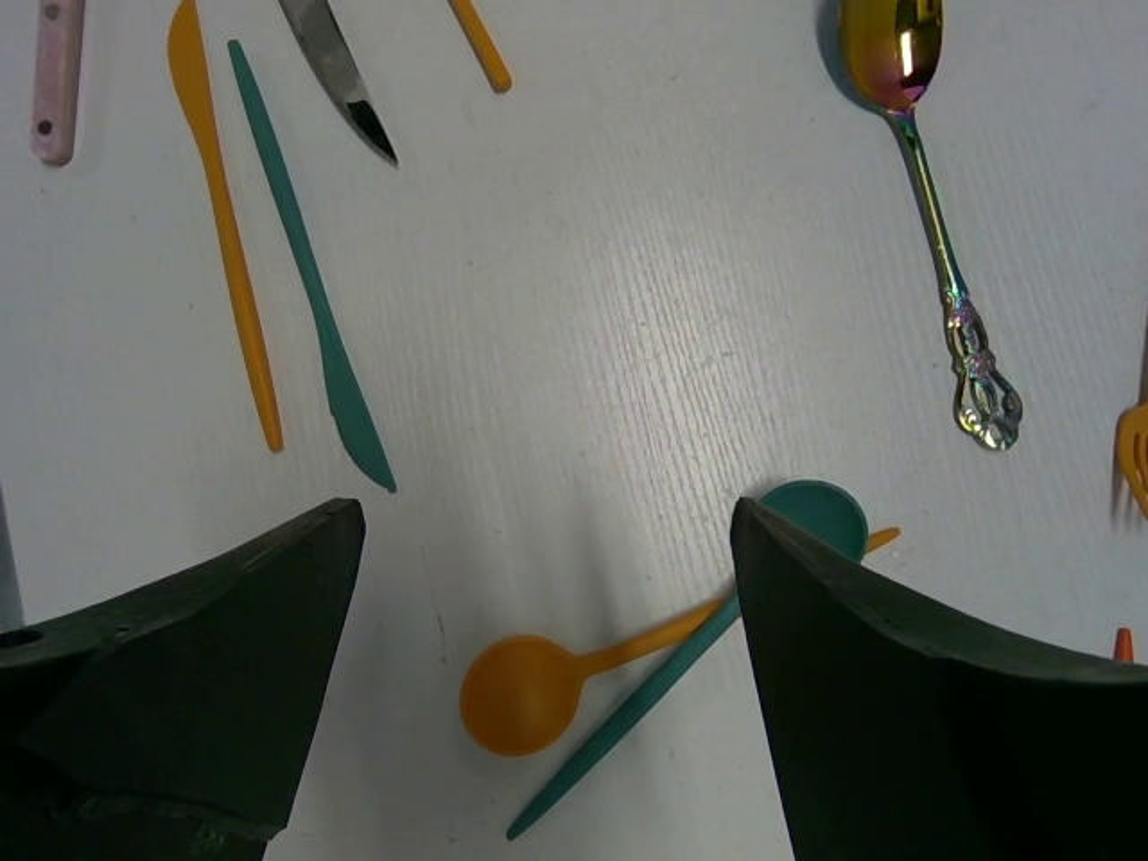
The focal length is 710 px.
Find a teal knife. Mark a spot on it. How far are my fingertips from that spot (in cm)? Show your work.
Where the fingertips would meet: at (544, 519), depth ≈ 14.9 cm
Teal knife: at (345, 395), depth ≈ 27.2 cm
Forward = object depth − fingertip depth = 27.2 − 14.9 = 12.3 cm
Right of the fingertips ≈ -8.3 cm
Down from the fingertips ≈ -3.4 cm
Total distance = √(forward² + right² + down²) = √(12.3² + (-8.3)² + (-3.4)²) = 15.2 cm
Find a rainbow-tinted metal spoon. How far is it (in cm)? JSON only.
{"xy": [890, 36], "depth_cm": 26.2}
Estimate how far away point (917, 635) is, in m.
0.079
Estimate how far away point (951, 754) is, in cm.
6.5
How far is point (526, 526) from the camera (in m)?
0.269
